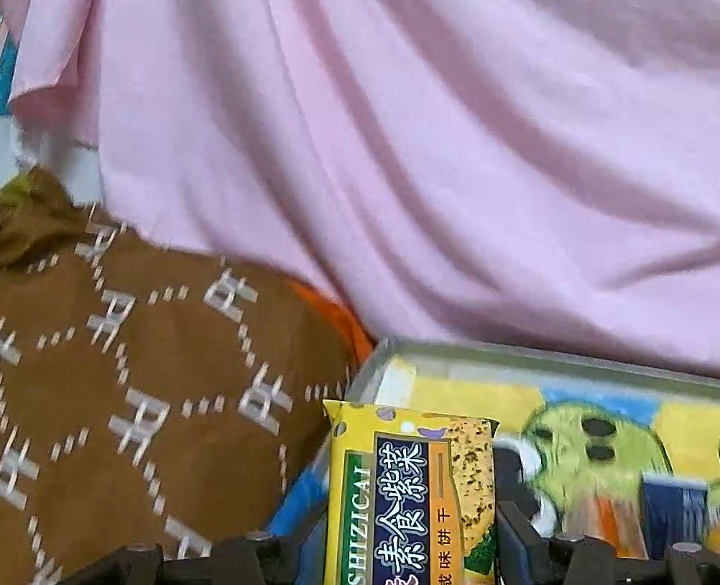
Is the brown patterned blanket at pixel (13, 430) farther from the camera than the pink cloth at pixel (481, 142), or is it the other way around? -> the pink cloth
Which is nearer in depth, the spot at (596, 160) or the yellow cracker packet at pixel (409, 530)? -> the yellow cracker packet at pixel (409, 530)
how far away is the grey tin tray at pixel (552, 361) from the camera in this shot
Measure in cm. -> 36.9 cm
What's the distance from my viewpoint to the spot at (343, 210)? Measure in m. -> 0.404 m
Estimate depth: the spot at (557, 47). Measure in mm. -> 384 mm
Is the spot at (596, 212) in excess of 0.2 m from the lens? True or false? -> true
